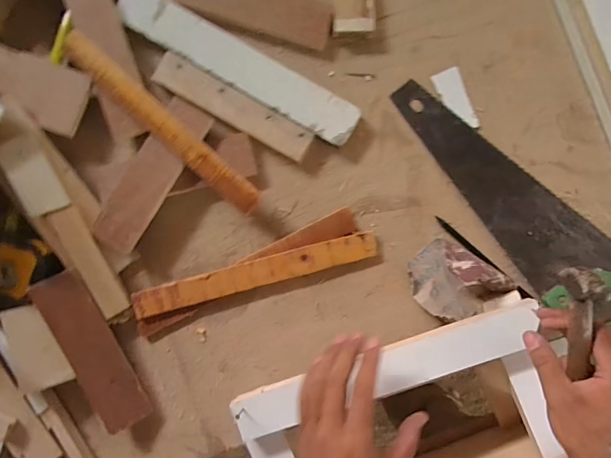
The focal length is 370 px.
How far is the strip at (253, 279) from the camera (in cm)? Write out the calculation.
Edges: (132, 307), (376, 240)
Actual size ≈ 31.1 cm
Apparent size = √((376 − 132)² + (307 − 240)²) = 253 px
Distance = focal length × actual size / apparent size = 370 × 31.1 / 253 = 45.5 cm
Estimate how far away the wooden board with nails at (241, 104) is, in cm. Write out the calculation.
Edges: (158, 64), (307, 151)
Actual size ≈ 21.0 cm
Apparent size = √((307 − 158)² + (151 − 64)²) = 173 px
Distance = focal length × actual size / apparent size = 370 × 21.0 / 173 = 44.9 cm
